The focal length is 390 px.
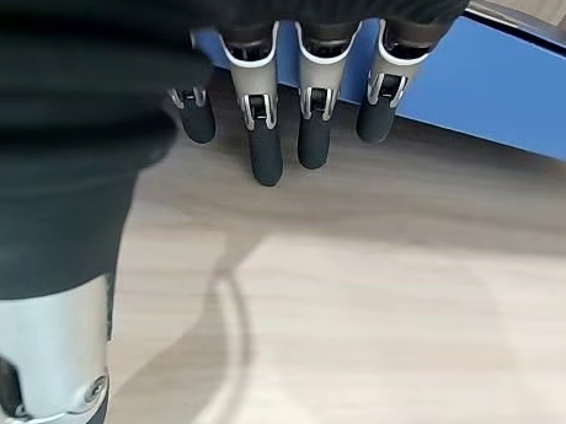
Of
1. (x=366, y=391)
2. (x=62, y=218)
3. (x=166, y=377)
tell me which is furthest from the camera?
(x=366, y=391)

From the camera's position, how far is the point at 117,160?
50 millimetres

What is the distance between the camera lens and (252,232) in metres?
0.165

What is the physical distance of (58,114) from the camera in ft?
0.140

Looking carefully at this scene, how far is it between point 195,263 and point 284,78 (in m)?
0.080

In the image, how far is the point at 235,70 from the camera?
0.133m

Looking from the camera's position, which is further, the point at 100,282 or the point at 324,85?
the point at 324,85

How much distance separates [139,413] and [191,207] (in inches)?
3.25

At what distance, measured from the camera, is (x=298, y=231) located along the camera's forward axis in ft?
0.573

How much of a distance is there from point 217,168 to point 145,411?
11.0 centimetres

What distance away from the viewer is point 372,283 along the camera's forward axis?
168mm

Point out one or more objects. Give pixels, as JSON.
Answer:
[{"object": "bare shelf", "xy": [359, 320]}]

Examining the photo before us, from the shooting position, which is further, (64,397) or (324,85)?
(324,85)

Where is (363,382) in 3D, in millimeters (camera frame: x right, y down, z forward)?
(28, 60, 137)

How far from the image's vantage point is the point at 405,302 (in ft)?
0.548

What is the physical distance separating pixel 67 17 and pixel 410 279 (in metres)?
0.166

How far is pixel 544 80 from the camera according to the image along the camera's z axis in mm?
154

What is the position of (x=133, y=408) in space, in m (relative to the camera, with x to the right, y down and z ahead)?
(-0.043, 0.057, 0.107)
